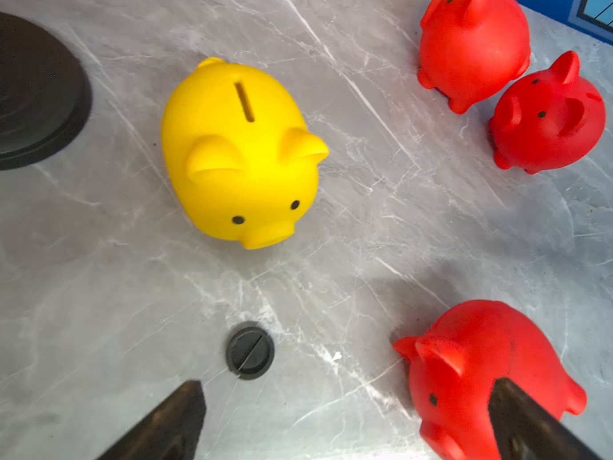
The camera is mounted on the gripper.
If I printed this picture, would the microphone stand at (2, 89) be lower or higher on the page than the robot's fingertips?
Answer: higher
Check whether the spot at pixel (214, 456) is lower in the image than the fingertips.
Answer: yes
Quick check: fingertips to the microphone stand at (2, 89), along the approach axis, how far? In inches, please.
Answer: 6 in
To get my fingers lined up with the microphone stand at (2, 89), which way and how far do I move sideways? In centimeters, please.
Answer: 24 cm left
